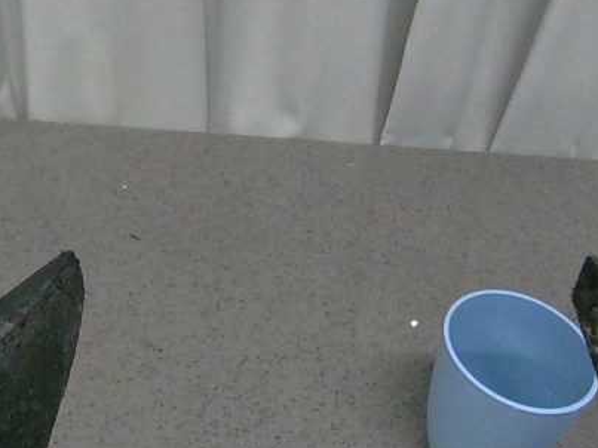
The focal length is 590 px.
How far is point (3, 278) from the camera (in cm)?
46.6
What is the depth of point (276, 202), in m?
0.564
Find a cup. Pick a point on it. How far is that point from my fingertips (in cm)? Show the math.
Where the fingertips would meet: pixel (330, 273), depth ≈ 10.2 cm
Cup: pixel (514, 380), depth ≈ 35.8 cm
Ahead = object depth - fingertip depth = 35.8 - 10.2 = 25.6 cm
Right of the fingertips ≈ 13.8 cm
Down from the fingertips ≈ 11.2 cm
Distance = √(ahead² + right² + down²) = √(25.6² + 13.8² + 11.2²) = 31.2 cm
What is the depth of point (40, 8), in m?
0.596
